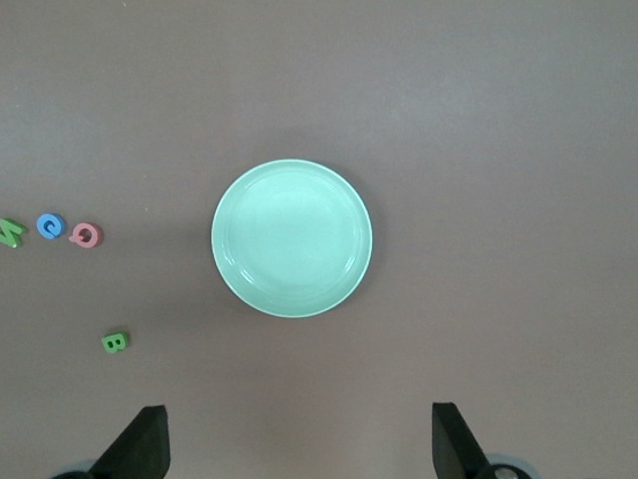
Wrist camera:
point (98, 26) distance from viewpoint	54.2 centimetres
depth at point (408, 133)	54.6 centimetres
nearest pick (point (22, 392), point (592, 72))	point (592, 72)
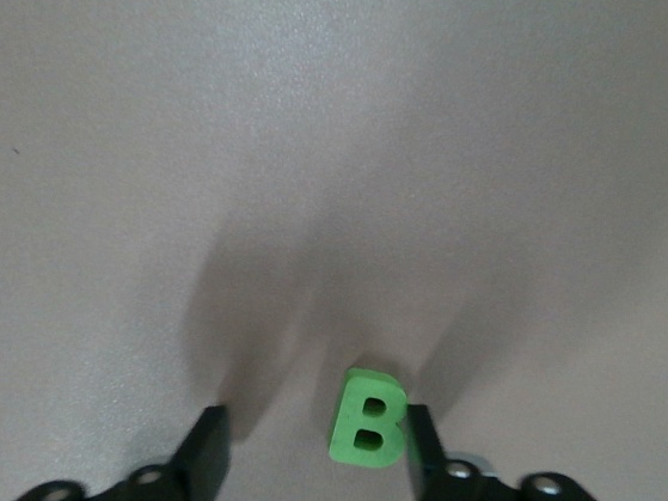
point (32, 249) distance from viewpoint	14.9 centimetres
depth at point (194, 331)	15.5 centimetres
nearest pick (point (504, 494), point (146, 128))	point (504, 494)
